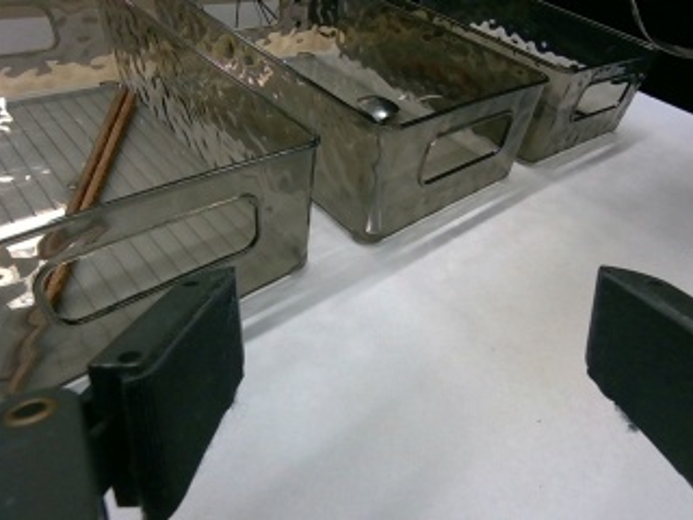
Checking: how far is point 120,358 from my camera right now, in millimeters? 67 mm
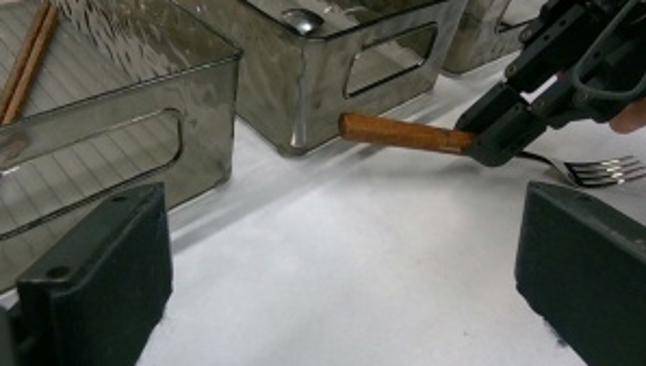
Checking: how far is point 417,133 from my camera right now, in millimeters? 263 mm
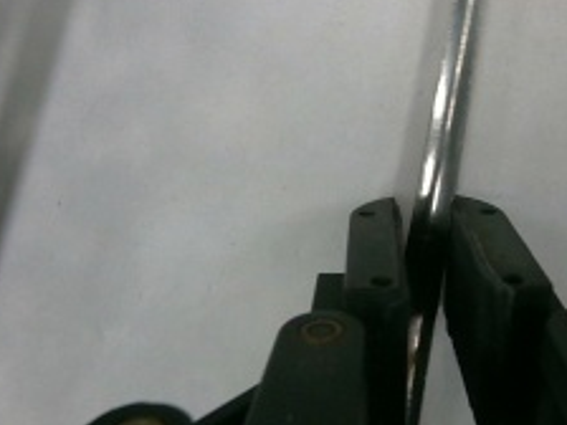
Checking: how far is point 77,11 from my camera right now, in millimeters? 110 mm
